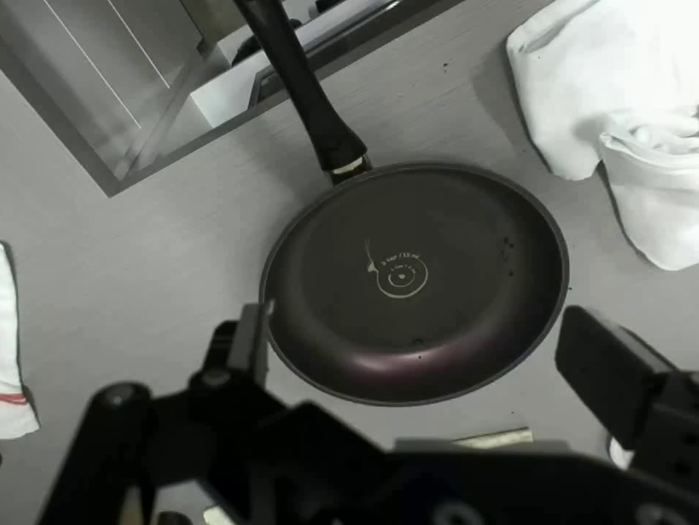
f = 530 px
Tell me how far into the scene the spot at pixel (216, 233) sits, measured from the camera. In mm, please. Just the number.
571
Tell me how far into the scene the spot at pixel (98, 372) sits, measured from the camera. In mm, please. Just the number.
678
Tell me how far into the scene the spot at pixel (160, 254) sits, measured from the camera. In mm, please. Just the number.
581
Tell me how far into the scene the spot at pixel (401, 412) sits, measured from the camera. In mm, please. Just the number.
751
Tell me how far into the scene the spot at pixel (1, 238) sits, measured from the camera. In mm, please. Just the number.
558
